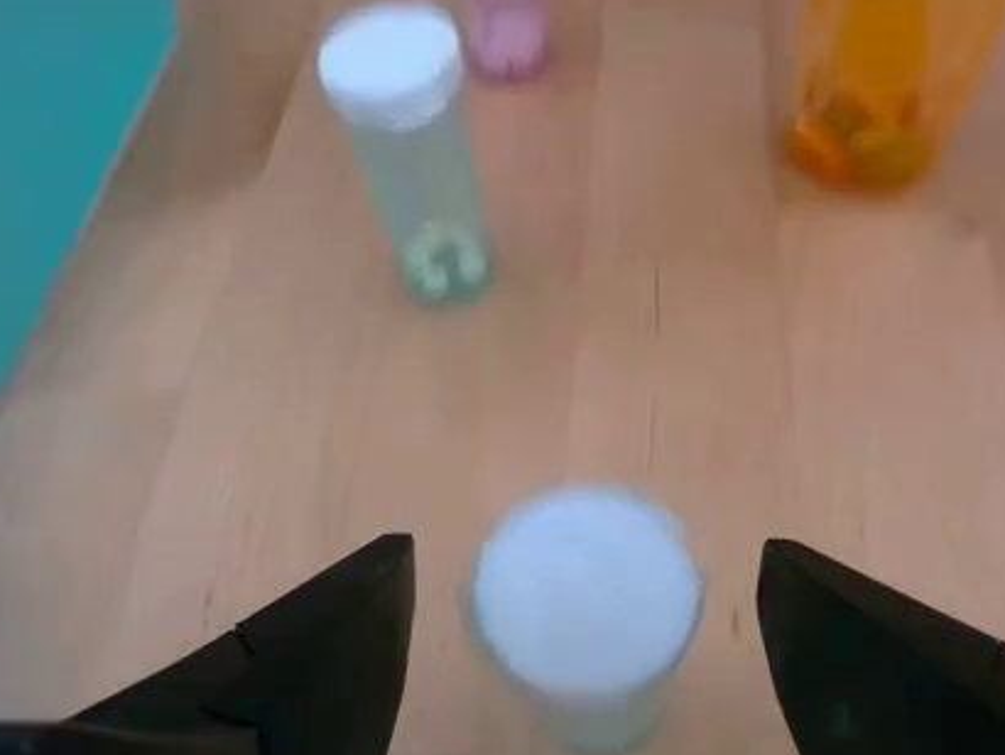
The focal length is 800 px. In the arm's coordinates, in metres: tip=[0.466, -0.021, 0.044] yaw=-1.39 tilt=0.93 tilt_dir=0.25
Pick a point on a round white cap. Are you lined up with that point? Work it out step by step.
Round white cap: pixel (589, 582)
Going straight down, the gripper lands at: (591, 580)
Error right in the image ≈ 0.001 m
Error up in the image ≈ -0.007 m
Image right, in the arm's axes = (cos(yaw), sin(yaw)) = (cos(-1.39), sin(-1.39)) = (0.180, -0.984)
Image up, in the arm's axes = (-sin(yaw), cos(yaw)) = (0.984, 0.180)
Move = error right * image right + error up * image up = 0.001 * (0.180, -0.984) + (-0.007) * (0.984, 0.180) = (-0.007, -0.002) m
New position = tip + move = (0.466, -0.021) + (-0.007, -0.002) = (0.459, -0.023) m
Distance to move = sqrt((-0.007)^2 + (-0.002)^2) = 0.007 m
Lined up (within 0.02 m)? 0.007 < 0.02, so yes
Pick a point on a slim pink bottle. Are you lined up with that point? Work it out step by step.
Slim pink bottle: pixel (513, 64)
Going straight down, the gripper lands at: (591, 580)
Error right in the image ≈ -0.013 m
Error up in the image ≈ 0.171 m
Image right, in the arm's axes = (cos(yaw), sin(yaw)) = (cos(-1.39), sin(-1.39)) = (0.180, -0.984)
Image up, in the arm's axes = (-sin(yaw), cos(yaw)) = (0.984, 0.180)
Move = error right * image right + error up * image up = -0.013 * (0.180, -0.984) + 0.171 * (0.984, 0.180) = (0.166, 0.044) m
New position = tip + move = (0.466, -0.021) + (0.166, 0.044) = (0.632, 0.023) m
Distance to move = sqrt(0.166^2 + 0.044^2) = 0.172 m
Lined up (within 0.02 m)? 0.172 >= 0.02, so no
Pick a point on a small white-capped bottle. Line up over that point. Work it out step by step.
Small white-capped bottle: pixel (393, 69)
Going straight down, the gripper lands at: (591, 580)
Error right in the image ≈ -0.031 m
Error up in the image ≈ 0.092 m
Image right, in the arm's axes = (cos(yaw), sin(yaw)) = (cos(-1.39), sin(-1.39)) = (0.180, -0.984)
Image up, in the arm's axes = (-sin(yaw), cos(yaw)) = (0.984, 0.180)
Move = error right * image right + error up * image up = -0.031 * (0.180, -0.984) + 0.092 * (0.984, 0.180) = (0.085, 0.047) m
New position = tip + move = (0.466, -0.021) + (0.085, 0.047) = (0.551, 0.026) m
Distance to move = sqrt(0.085^2 + 0.047^2) = 0.097 m
Already lined up (within 0.02 m)? 0.097 >= 0.02, so no
